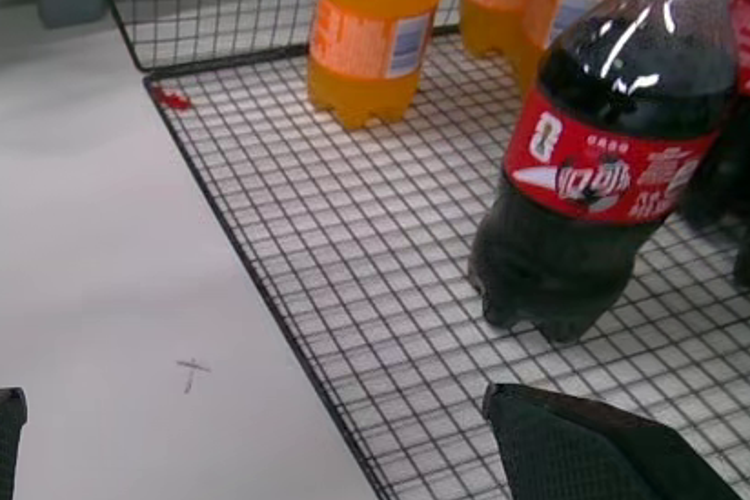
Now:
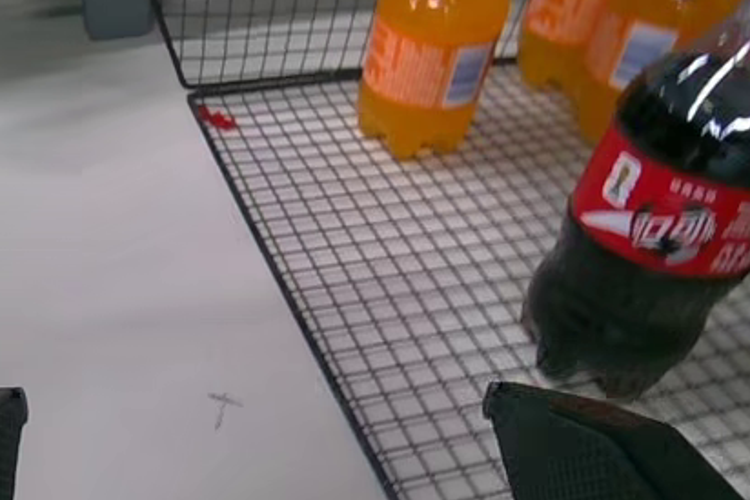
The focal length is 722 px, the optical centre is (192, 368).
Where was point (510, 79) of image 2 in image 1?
[454, 47]
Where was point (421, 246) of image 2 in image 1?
[372, 211]
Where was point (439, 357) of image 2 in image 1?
[393, 315]
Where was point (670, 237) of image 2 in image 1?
[591, 188]
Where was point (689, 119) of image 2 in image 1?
[602, 77]
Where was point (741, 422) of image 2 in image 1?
[674, 358]
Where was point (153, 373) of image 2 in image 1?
[124, 346]
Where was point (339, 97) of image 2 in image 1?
[290, 73]
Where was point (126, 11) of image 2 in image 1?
[78, 0]
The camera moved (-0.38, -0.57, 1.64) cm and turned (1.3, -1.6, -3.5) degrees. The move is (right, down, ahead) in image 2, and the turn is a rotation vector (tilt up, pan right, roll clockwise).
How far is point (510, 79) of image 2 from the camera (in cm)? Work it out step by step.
Same point in image 1: (454, 47)
Lens distortion: small
Without the rotation = (454, 47) rotated by (-1.3, 1.6, 3.5) degrees = (493, 80)
Shift in x = 493 - 510 = -17 px
Pixels from centre = 493 - 192 = 301 px
Depth = (focal length * move right - pixels from centre * move ahead) / shift = (722 * (-0.38) - 301 * 1.64) / (-17) = (-274.36 - 493.64) / (-17) = -768 / (-17) = 45.2 cm
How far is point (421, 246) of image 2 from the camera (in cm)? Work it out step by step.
Same point in image 1: (372, 211)
Lens distortion: small
Without the rotation = (372, 211) rotated by (-1.3, 1.6, 3.5) degrees = (402, 239)
Shift in x = 402 - 421 = -19 px
Pixels from centre = 402 - 192 = 210 px
Depth = (focal length * move right - pixels from centre * move ahead) / shift = (722 * (-0.38) - 210 * 1.64) / (-19) = (-274.36 - 344.4) / (-19) = -618.76 / (-19) = 32.6 cm
